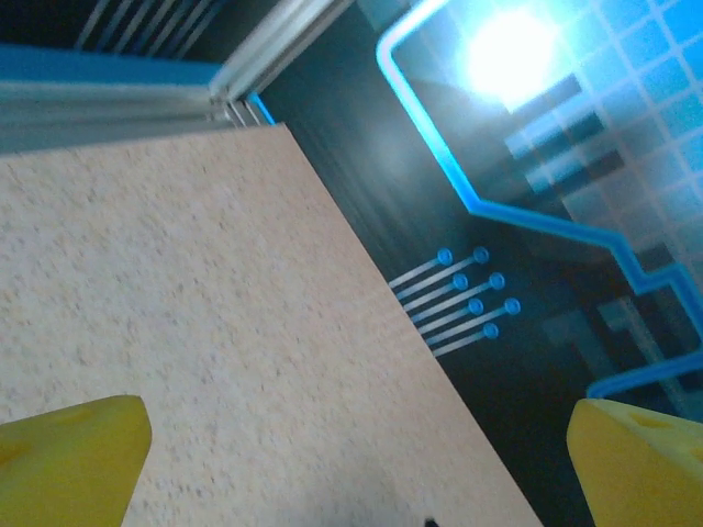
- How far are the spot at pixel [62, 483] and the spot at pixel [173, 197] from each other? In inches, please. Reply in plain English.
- The distance separating the spot at pixel [62, 483] and the spot at pixel [173, 197] is roughly 12.2 inches.
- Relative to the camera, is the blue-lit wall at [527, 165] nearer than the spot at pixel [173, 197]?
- no
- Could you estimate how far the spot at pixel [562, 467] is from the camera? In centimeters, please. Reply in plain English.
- The depth of the spot at pixel [562, 467] is 57.1 centimeters.
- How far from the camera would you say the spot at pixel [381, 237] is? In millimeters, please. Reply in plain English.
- The distance between the lens and the spot at pixel [381, 237] is 560 millimeters.
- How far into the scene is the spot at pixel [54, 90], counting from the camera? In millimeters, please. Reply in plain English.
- From where the picture was taken, the spot at pixel [54, 90] is about 326 millimeters away.
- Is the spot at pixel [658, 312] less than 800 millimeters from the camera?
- yes
